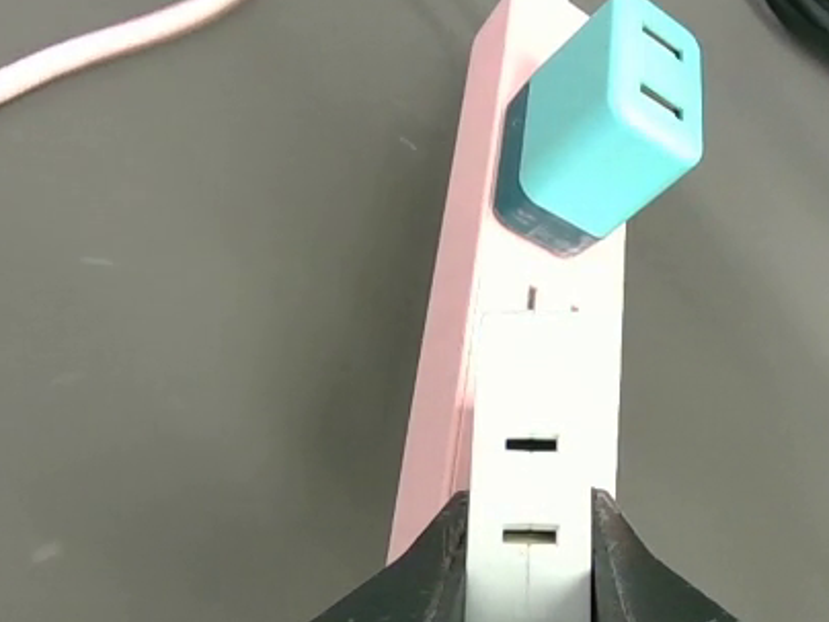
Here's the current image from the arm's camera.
### If the photo is cropped starting at the upper edge, would the teal plug at 604,126 be removed before the pink power strip at 489,269?
Yes.

### Which vertical edge of the frame is not the closest one to the teal plug at 604,126, left or right?
Left.

